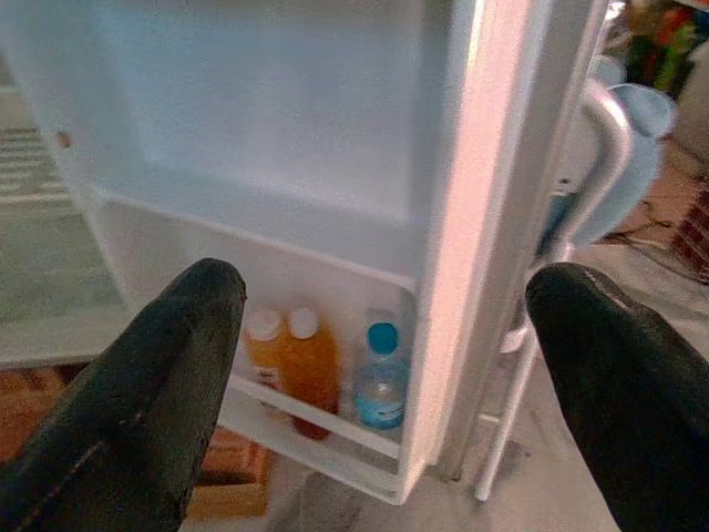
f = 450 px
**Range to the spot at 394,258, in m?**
0.329 meters

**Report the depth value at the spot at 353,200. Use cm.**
37.3 centimeters

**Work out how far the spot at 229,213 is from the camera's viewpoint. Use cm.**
37.6 centimeters

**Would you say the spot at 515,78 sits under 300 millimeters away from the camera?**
yes

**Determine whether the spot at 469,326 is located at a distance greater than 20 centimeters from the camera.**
yes

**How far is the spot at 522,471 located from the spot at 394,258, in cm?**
72.6 centimeters

